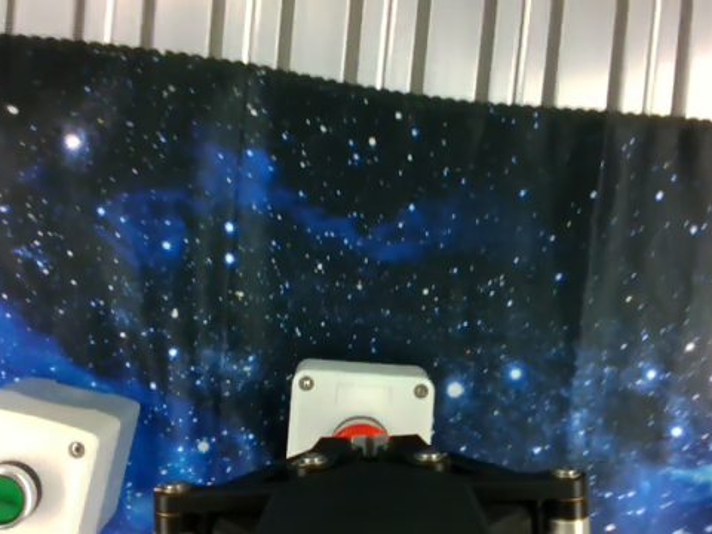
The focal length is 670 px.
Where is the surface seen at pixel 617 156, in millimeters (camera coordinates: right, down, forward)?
(158, -67, 402)

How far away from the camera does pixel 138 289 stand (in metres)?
0.395

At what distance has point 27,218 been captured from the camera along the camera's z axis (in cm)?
39.4

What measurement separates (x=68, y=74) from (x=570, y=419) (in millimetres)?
358

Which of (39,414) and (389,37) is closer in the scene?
(39,414)

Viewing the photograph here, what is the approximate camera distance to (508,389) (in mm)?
402

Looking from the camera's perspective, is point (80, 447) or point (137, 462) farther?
point (137, 462)

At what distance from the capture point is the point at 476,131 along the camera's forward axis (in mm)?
400

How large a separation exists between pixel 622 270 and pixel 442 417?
0.141 metres

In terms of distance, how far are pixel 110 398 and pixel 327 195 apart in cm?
17.1

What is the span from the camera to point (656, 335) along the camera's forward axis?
0.404m

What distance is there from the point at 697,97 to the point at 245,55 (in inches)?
10.74

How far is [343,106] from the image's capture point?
39.7cm

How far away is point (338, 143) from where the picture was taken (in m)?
0.398

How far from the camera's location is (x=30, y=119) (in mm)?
393

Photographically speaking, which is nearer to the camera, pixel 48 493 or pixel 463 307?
pixel 48 493

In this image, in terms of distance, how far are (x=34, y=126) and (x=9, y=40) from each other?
50 millimetres

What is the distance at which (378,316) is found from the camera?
0.400 m

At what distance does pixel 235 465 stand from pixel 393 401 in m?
0.122

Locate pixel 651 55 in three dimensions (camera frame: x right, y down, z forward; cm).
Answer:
(17.9, -12.8, 40.3)

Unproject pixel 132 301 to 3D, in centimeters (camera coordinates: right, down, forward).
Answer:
(-13.0, 2.0, 39.5)
